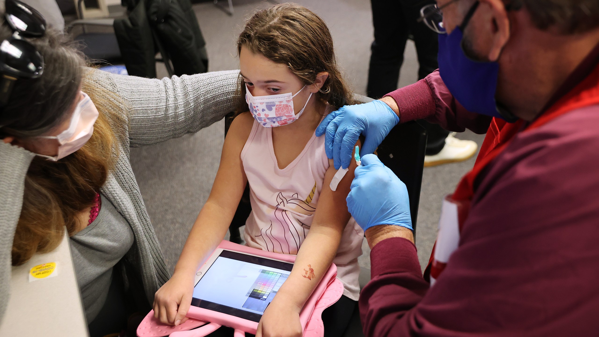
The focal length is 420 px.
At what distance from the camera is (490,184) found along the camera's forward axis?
56 cm

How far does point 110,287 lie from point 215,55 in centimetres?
305

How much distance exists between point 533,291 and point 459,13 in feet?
1.31

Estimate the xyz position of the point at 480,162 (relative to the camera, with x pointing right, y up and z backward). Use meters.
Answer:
(0.30, 0.01, -0.69)

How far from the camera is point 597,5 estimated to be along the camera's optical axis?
0.48 metres

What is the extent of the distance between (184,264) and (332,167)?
0.48m

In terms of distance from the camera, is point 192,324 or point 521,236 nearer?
point 521,236

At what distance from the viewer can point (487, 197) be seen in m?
0.53

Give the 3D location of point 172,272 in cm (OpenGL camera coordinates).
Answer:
(-61, -50, -201)

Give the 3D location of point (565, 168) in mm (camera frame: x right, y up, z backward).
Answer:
(301, 0, -477)

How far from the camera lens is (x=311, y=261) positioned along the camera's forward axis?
1.07 metres

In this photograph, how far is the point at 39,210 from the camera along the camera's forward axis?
94 centimetres

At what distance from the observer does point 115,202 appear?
116 centimetres

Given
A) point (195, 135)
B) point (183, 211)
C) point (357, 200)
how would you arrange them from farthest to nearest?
point (195, 135) → point (183, 211) → point (357, 200)

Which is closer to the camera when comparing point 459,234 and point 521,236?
point 521,236

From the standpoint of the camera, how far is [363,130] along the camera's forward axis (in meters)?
1.11

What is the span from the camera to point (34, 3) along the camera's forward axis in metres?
2.13

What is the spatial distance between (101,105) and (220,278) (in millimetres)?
564

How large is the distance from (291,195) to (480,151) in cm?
53

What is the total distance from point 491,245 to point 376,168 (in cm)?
47

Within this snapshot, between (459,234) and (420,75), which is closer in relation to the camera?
(459,234)

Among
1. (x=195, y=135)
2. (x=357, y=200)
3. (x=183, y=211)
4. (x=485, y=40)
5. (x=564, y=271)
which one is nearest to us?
(x=564, y=271)

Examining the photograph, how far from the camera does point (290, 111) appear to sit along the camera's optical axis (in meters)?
1.15
